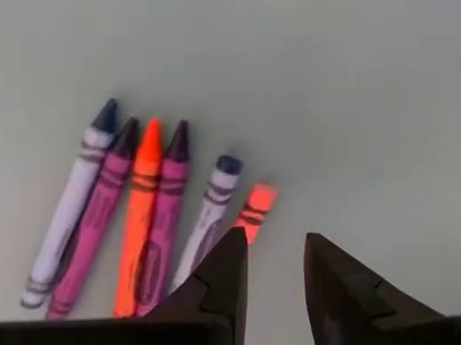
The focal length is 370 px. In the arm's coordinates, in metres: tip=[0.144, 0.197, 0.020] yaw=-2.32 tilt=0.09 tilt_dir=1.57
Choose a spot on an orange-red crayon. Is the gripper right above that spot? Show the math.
Orange-red crayon: pixel (259, 200)
Going straight down, the gripper lands at: (280, 214)
Error right in the picture ~ -0.007 m
Error up in the picture ~ 0.009 m
Picture right, in the arm's axes = (cos(yaw), sin(yaw)) = (cos(-2.32), sin(-2.32)) = (-0.681, -0.732)
Picture up, in the arm's axes = (-sin(yaw), cos(yaw)) = (0.732, -0.681)
Move = error right * picture right + error up * picture up = -0.007 * (-0.681, -0.732) + 0.009 * (0.732, -0.681) = (0.011, -0.001) m
Target = tip + move = (0.144, 0.197) + (0.011, -0.001) = (0.155, 0.196) m
Length of the move = sqrt(0.011**2 + (-0.001)**2) = 0.011 m
Lined up (within 0.02 m)? 0.011 < 0.02, so yes
